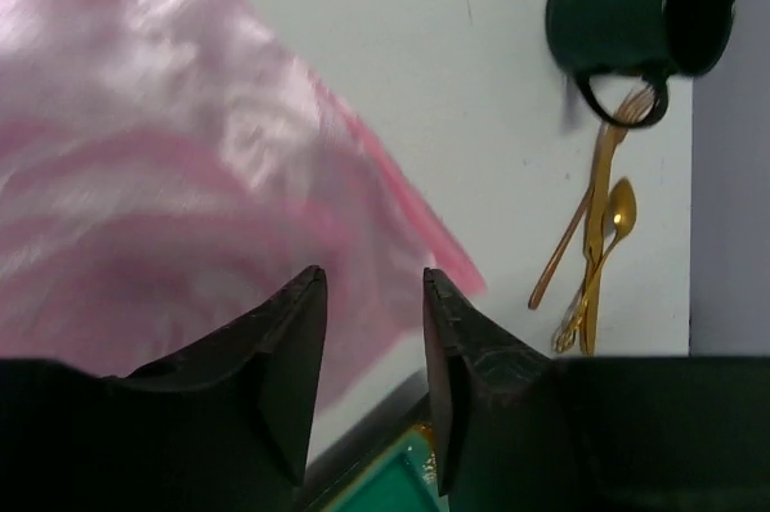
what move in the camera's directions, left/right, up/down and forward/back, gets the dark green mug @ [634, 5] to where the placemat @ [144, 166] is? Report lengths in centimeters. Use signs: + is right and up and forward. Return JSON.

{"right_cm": -25.3, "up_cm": -10.5, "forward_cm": -7.9}

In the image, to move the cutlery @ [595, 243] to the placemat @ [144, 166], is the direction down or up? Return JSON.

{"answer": "up"}

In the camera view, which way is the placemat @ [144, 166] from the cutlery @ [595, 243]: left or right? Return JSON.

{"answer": "left"}

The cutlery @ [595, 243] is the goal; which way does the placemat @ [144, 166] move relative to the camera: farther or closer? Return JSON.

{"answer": "farther"}

